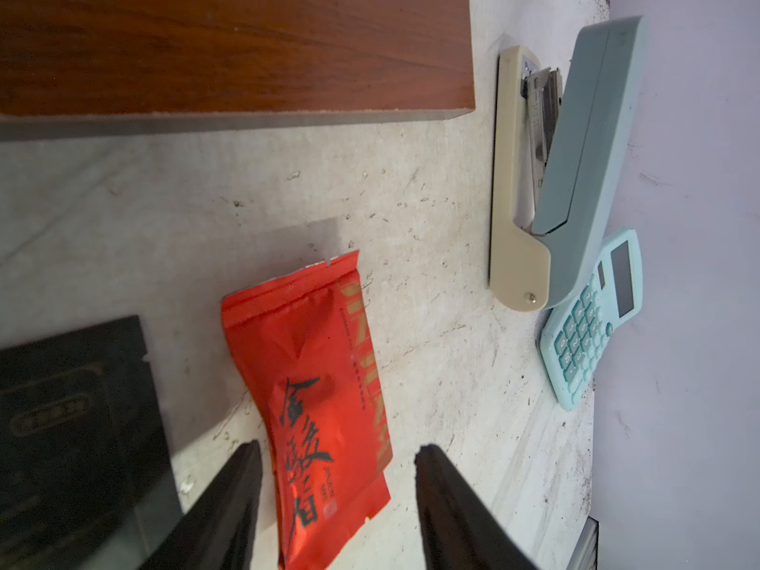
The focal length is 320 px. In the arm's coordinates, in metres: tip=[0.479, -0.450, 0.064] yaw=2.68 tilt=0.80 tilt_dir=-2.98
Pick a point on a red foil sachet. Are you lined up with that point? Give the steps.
Red foil sachet: at (313, 385)
Going straight down, the gripper lands at: (315, 442)
Error right in the image ≈ 0.000 m
Error up in the image ≈ 0.018 m
Image right, in the arm's axes = (cos(yaw), sin(yaw)) = (cos(2.68), sin(2.68)) = (-0.895, 0.445)
Image up, in the arm's axes = (-sin(yaw), cos(yaw)) = (-0.445, -0.895)
Move = error right × image right + error up × image up = 0.000 × (-0.895, 0.445) + 0.018 × (-0.445, -0.895) = (-0.008, -0.016) m
Goal = tip + move = (0.479, -0.450) + (-0.008, -0.016) = (0.471, -0.466) m
Length of the move = √((-0.008)² + (-0.016)²) = 0.018 m
Lined up (within 0.02 m)? 0.018 < 0.02, so yes
